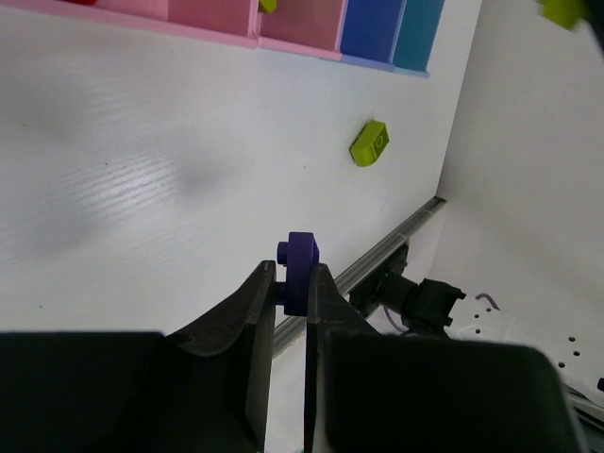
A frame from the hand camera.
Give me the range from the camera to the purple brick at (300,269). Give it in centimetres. Looking through the camera, the purple brick at (300,269) is about 14.1 cm away.
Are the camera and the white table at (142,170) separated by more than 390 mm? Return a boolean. false
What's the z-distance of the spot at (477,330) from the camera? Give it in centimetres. The spot at (477,330) has a depth from the camera of 52.3 cm.
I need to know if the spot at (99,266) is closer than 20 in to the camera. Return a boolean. true
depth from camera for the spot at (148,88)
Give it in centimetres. The camera is separated from the spot at (148,88) by 22.3 cm.
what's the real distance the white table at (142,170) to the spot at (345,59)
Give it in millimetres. The white table at (142,170) and the spot at (345,59) sit about 151 mm from each other.
